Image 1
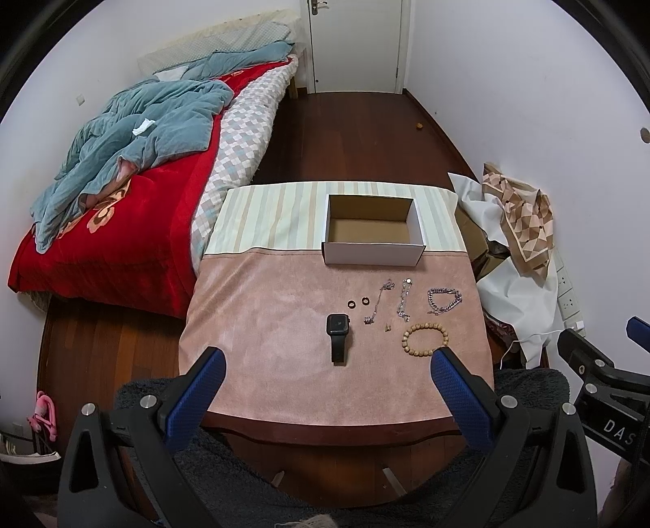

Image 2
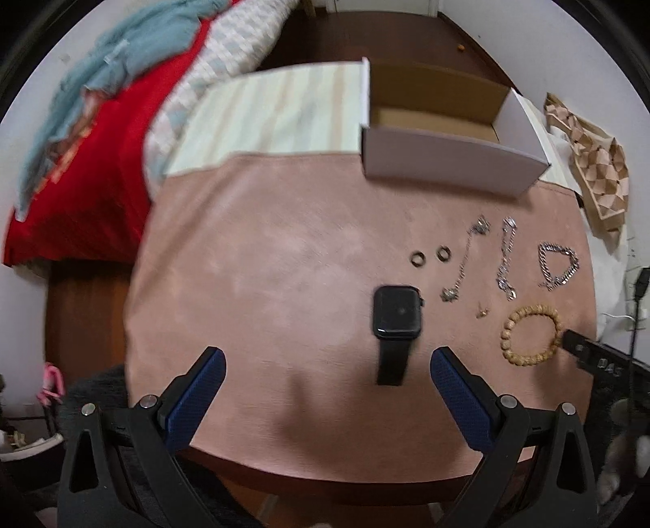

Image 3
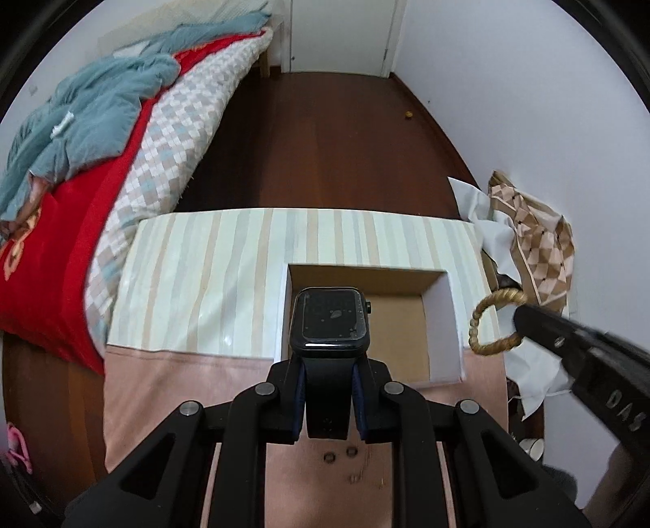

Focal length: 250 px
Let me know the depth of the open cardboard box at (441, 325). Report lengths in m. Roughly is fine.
0.26 meters.
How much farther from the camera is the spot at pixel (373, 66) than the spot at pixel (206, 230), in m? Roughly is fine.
1.23 meters.
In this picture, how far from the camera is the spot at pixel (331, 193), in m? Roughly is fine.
0.97 meters.
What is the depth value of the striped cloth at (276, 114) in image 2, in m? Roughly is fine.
0.26 meters.
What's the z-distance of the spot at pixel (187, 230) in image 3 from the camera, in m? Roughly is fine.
0.33 meters.
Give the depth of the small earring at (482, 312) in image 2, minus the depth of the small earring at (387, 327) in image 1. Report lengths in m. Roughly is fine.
-0.22 meters.
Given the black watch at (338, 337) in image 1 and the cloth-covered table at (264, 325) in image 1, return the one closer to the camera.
The black watch.
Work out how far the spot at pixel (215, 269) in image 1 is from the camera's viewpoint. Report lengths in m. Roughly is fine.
0.48 meters.
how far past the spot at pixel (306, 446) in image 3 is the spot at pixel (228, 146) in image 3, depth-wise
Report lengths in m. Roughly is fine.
0.84 meters.
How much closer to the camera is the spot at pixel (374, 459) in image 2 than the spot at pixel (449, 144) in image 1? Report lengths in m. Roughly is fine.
1.20 meters.
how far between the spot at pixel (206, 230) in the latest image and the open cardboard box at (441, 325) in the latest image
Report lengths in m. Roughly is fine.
0.34 meters.
